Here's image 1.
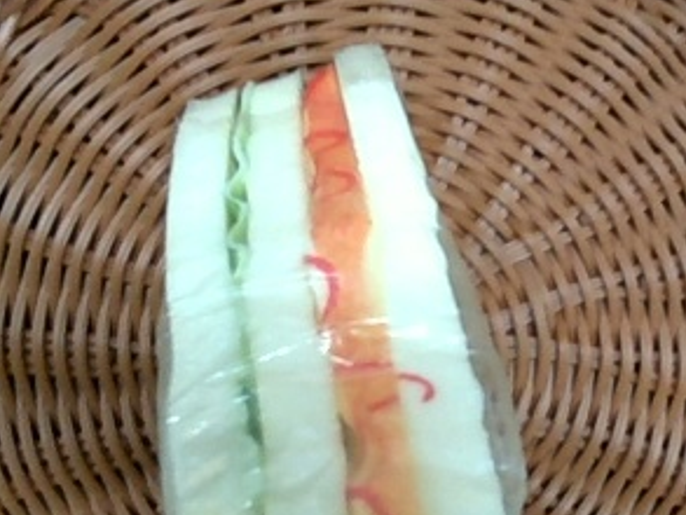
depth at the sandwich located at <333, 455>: 13.2 cm.
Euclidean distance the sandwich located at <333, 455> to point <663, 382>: 11.4 cm.
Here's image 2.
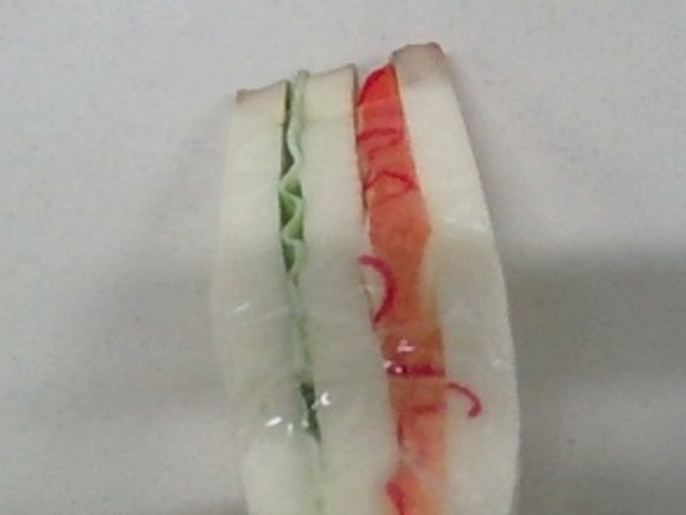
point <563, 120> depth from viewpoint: 20.4 cm.
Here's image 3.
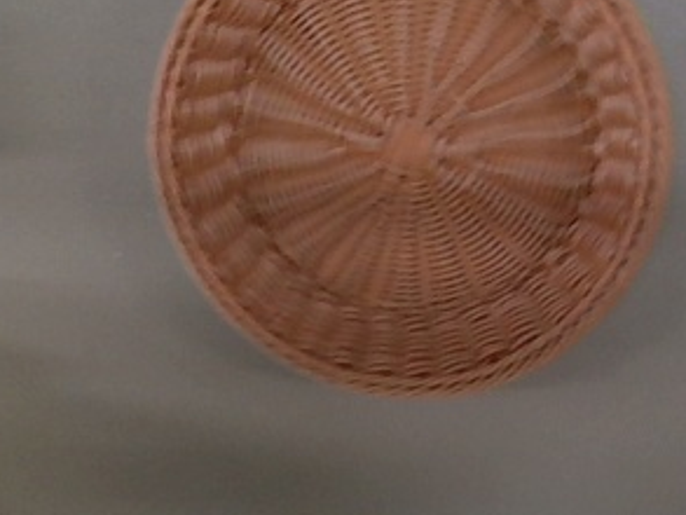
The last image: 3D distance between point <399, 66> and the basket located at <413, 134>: 4.1 cm.
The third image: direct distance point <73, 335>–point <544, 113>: 34.6 cm.
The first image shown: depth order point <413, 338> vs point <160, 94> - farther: Point <160, 94>.
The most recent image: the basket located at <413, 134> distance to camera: 54.7 cm.
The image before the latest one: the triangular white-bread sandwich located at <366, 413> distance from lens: 13.8 cm.
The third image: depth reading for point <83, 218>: 60.9 cm.
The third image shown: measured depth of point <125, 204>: 60.2 cm.
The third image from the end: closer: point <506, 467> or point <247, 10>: Point <506, 467>.
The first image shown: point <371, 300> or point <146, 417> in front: Point <371, 300>.
